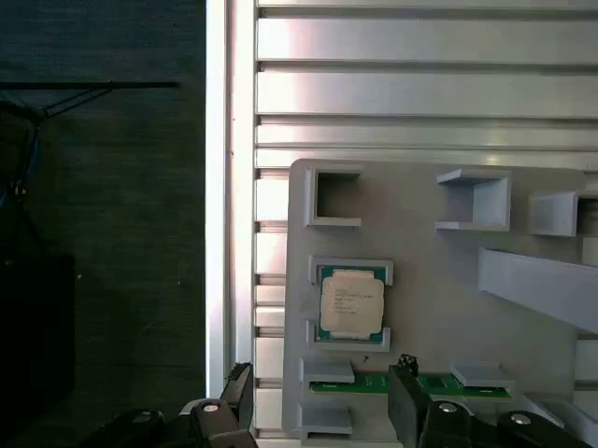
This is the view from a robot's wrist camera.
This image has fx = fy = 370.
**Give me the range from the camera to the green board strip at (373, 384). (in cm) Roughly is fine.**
Roughly 26 centimetres

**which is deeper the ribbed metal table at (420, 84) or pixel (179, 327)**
Pixel (179, 327)

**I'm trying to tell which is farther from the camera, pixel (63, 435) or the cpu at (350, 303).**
Pixel (63, 435)

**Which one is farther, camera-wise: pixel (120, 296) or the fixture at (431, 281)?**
Pixel (120, 296)

